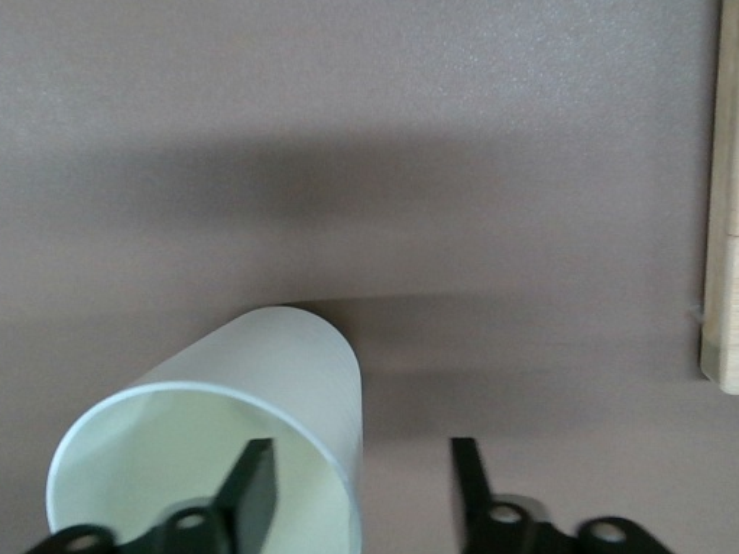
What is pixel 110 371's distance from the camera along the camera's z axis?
21.5 cm

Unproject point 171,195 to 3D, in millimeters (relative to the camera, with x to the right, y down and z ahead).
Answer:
(-68, -28, 194)

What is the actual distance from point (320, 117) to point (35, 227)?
11.0cm

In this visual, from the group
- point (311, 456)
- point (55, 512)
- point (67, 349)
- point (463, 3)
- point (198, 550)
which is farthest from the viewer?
point (67, 349)

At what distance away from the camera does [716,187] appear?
0.17 metres

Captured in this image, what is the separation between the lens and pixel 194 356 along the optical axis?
151 millimetres

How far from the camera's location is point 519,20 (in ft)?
0.55

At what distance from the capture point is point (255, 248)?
0.20 m

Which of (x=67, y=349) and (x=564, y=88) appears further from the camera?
(x=67, y=349)

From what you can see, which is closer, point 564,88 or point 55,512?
point 55,512

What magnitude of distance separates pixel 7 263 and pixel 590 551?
20.8 centimetres

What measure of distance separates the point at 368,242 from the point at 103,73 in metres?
0.10

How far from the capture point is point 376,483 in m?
0.22

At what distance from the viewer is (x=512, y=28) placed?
168 mm

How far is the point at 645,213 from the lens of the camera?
17.9cm

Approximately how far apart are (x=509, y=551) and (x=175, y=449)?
0.385ft

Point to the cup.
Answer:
[223,402]

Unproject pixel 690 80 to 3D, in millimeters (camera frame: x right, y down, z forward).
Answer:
(100, -61, 166)
